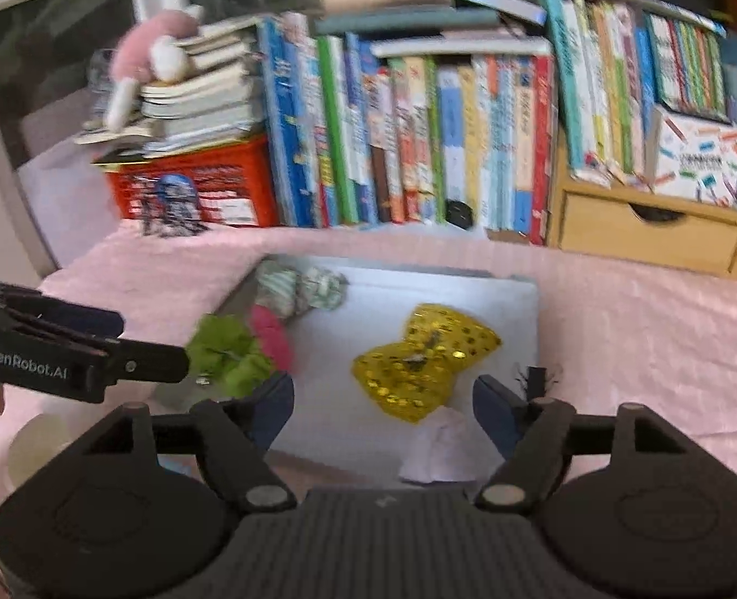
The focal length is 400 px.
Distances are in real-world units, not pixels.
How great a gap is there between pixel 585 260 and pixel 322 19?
1.411ft

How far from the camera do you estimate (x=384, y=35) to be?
15.69 inches

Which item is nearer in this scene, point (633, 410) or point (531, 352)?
point (633, 410)

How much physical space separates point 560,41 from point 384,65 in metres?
0.209

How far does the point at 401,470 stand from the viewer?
240mm

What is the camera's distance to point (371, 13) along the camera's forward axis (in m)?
0.388

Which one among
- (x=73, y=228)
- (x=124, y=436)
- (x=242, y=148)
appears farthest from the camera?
(x=73, y=228)

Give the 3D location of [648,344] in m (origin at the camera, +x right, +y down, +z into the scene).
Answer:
(0.264, 0.046, 0.317)

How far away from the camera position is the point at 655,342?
318 millimetres

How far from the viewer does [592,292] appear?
1.259ft

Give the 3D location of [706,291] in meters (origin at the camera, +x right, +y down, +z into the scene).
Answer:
(0.393, -0.003, 0.353)

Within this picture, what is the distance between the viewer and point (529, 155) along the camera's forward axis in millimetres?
438

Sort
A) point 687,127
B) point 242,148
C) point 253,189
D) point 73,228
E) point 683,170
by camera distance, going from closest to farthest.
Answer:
point 687,127 < point 683,170 < point 242,148 < point 253,189 < point 73,228

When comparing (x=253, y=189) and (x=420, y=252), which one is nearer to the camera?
(x=420, y=252)

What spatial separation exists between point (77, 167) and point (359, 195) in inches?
20.71

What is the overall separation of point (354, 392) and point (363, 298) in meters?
0.119

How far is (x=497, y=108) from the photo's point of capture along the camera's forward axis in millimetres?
418

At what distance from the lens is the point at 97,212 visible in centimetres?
63.0

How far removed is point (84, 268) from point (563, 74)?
2.474ft

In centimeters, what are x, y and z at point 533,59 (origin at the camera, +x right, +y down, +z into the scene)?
(17.5, -25.7, 35.6)

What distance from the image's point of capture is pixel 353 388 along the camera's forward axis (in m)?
0.331

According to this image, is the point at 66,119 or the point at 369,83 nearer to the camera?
the point at 369,83

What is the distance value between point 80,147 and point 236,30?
38.6 centimetres
